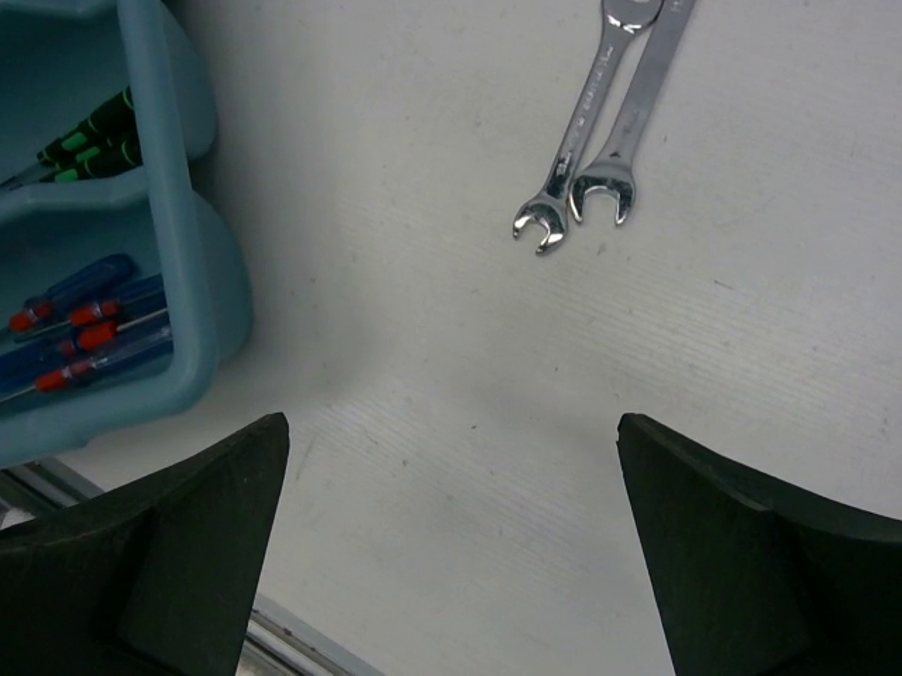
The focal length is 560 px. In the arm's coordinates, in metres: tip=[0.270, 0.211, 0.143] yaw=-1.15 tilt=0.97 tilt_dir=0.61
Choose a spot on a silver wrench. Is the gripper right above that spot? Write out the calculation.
Silver wrench: at (615, 27)
Where the gripper would land: (530, 412)
Gap right in the image ≈ 0.053 m
Gap up in the image ≈ 0.205 m
Image right, in the arm's axes = (cos(yaw), sin(yaw)) = (cos(-1.15), sin(-1.15)) = (0.408, -0.913)
Image up, in the arm's axes = (-sin(yaw), cos(yaw)) = (0.913, 0.408)
Move = gap right × image right + gap up × image up = 0.053 × (0.408, -0.913) + 0.205 × (0.913, 0.408) = (0.209, 0.035) m
Target = tip + move = (0.270, 0.211) + (0.209, 0.035) = (0.479, 0.246) m
Length of the move = √(0.209² + 0.035²) = 0.212 m
Lined up (within 0.02 m)? 0.212 ≥ 0.02, so no
